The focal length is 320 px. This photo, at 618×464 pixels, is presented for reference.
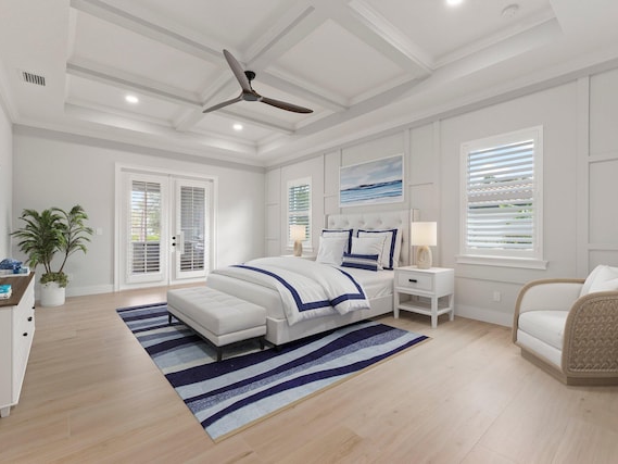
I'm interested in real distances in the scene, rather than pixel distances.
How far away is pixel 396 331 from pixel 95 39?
13.4ft

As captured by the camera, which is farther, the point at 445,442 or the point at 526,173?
the point at 526,173

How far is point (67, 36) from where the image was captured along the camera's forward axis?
9.24ft

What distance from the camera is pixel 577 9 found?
2235 millimetres

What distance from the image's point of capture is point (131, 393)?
213 cm

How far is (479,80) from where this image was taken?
3.25 metres

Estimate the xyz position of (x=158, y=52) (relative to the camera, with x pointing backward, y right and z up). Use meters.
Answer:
(-3.39, -1.54, 1.84)

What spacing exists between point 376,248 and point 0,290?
348 centimetres

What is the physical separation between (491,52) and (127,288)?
6084mm

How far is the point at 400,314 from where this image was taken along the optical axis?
3.91 meters

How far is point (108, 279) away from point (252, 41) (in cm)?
441

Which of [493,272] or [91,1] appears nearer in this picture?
[91,1]

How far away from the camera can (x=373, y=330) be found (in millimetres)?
3282

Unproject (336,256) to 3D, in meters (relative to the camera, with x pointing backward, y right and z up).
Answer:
(-4.57, 0.40, -0.36)

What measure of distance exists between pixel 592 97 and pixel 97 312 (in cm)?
582

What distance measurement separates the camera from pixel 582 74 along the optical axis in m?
2.85

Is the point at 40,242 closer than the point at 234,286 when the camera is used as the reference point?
No

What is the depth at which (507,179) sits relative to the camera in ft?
11.1

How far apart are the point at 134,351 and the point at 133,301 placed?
215 centimetres

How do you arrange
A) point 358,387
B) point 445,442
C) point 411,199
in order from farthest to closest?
point 411,199, point 358,387, point 445,442

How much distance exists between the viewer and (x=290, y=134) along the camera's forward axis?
559 centimetres

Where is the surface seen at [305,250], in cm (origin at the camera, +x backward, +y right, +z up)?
(-609, -5, -35)

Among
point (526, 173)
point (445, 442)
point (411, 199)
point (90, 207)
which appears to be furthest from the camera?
point (90, 207)
